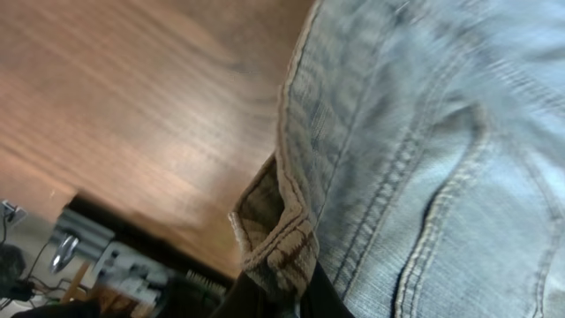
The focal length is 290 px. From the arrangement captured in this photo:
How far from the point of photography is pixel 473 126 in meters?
0.179

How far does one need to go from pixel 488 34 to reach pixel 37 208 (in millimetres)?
409

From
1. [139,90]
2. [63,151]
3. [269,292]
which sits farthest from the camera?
[63,151]

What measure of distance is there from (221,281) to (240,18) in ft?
0.823

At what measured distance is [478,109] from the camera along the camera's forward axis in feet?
0.577

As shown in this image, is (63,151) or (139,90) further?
(63,151)

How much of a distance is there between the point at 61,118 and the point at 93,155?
1.51 inches

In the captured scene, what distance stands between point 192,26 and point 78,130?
0.139m

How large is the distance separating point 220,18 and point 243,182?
131 millimetres

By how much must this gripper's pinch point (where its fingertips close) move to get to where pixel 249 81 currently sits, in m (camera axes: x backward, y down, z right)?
(-0.113, -0.090, -0.024)

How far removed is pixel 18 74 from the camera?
219mm

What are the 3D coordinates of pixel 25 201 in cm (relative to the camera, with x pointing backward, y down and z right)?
(-28.8, 4.3, -26.2)

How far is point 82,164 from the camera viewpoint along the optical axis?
259 mm

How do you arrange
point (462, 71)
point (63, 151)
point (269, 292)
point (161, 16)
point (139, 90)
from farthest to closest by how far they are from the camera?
point (63, 151) → point (139, 90) → point (161, 16) → point (462, 71) → point (269, 292)

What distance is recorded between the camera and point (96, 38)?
0.201 metres

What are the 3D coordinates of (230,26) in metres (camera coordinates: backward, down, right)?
(-0.190, -0.089, -0.035)

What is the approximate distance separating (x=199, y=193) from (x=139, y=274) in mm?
114

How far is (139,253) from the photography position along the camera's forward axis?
10.87 inches

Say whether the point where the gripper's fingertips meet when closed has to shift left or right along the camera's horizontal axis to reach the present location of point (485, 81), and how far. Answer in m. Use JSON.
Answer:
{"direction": "right", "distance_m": 0.123}

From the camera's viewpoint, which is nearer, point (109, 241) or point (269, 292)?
point (269, 292)

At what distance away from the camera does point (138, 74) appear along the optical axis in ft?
0.695

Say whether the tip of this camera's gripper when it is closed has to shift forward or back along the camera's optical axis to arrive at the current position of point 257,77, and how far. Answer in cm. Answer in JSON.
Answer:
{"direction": "forward", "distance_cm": 11.1}

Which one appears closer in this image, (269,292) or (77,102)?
(269,292)

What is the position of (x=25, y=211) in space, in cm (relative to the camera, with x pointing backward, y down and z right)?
(-29.5, 5.4, -26.8)

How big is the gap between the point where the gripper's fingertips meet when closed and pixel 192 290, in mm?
222

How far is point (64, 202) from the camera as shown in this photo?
284 millimetres

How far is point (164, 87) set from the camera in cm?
21.6
